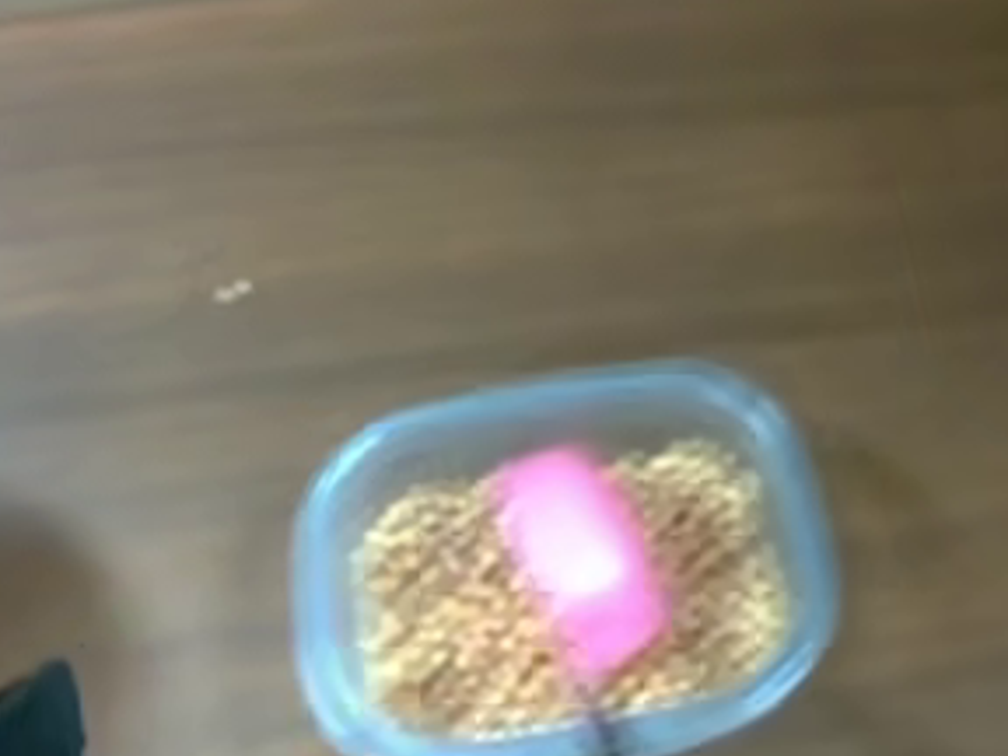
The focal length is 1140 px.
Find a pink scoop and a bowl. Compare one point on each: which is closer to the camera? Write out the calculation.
Pink scoop: pixel (568, 523), depth ≈ 33.7 cm
Bowl: pixel (617, 411), depth ≈ 38.3 cm
Compare the depths: 33.7 < 38.3
Answer: pink scoop
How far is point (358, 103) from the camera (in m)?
0.54
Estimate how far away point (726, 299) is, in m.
0.48
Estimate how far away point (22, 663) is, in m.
0.41
